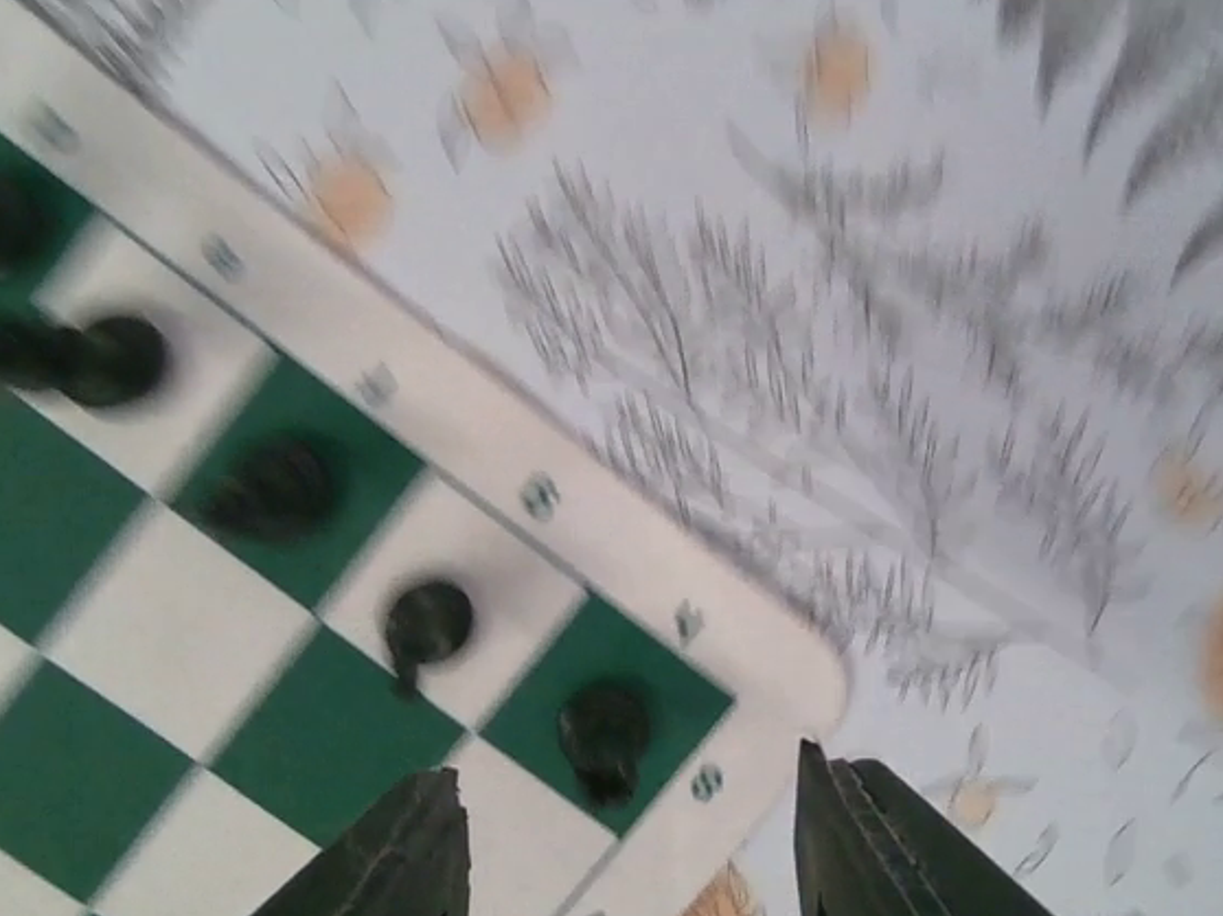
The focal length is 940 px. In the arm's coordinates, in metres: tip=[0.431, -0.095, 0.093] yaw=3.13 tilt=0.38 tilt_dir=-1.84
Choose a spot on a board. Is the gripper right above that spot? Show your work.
Board: at (55, 717)
Where the gripper would land: (609, 623)
Offset right in the picture ≈ -0.107 m
Offset up in the picture ≈ -0.016 m
Picture right, in the arm's axes = (cos(yaw), sin(yaw)) = (cos(3.13), sin(3.13)) = (-1.000, 0.012)
Picture up, in the arm's axes = (-sin(yaw), cos(yaw)) = (-0.012, -1.000)
Move = offset right × picture right + offset up × picture up = -0.107 × (-1.000, 0.012) + (-0.016) × (-0.012, -1.000) = (0.107, 0.015) m
New position = tip + move = (0.431, -0.095) + (0.107, 0.015) = (0.538, -0.080) m
Length of the move = √(0.107² + 0.015²) = 0.108 m
Lined up (within 0.02 m)? 0.108 ≥ 0.02, so no
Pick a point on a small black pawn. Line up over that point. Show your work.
Small black pawn: at (603, 722)
Where the gripper would land: (609, 623)
Offset right in the picture ≈ -0.002 m
Offset up in the picture ≈ -0.016 m
Picture right, in the arm's axes = (cos(yaw), sin(yaw)) = (cos(3.13), sin(3.13)) = (-1.000, 0.012)
Picture up, in the arm's axes = (-sin(yaw), cos(yaw)) = (-0.012, -1.000)
Move = offset right × picture right + offset up × picture up = -0.002 × (-1.000, 0.012) + (-0.016) × (-0.012, -1.000) = (0.002, 0.016) m
New position = tip + move = (0.431, -0.095) + (0.002, 0.016) = (0.433, -0.079) m
Length of the move = √(0.002² + 0.016²) = 0.016 m
Already lined up (within 0.02 m)? 0.016 < 0.02, so yes
